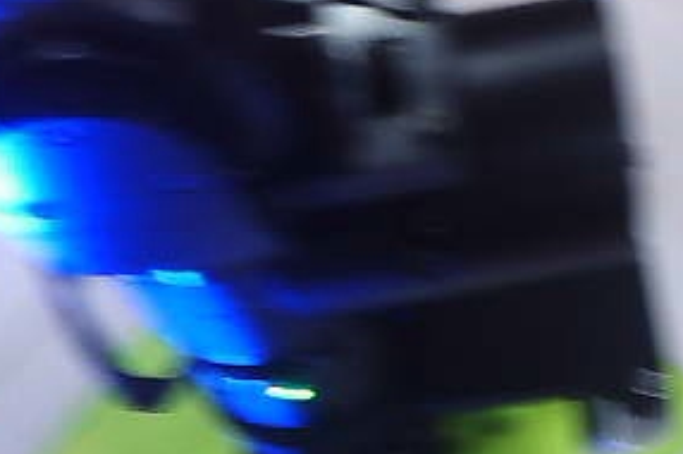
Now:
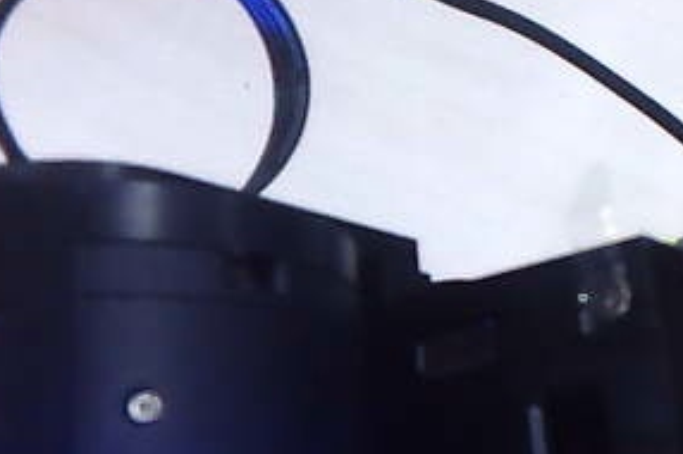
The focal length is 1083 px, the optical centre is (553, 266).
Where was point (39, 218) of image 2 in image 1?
moved
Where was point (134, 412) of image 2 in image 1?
moved
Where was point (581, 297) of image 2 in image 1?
moved
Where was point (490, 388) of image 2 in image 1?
moved
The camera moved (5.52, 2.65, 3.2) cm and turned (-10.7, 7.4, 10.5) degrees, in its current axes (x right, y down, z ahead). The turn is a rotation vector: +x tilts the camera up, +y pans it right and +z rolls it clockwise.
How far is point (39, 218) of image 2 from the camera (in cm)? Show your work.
Same point in image 1: it moved, so can't triangulate
Depth ≈ 9.5 cm
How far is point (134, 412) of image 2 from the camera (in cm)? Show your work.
Same point in image 1: it moved, so can't triangulate
Depth ≈ 9.5 cm
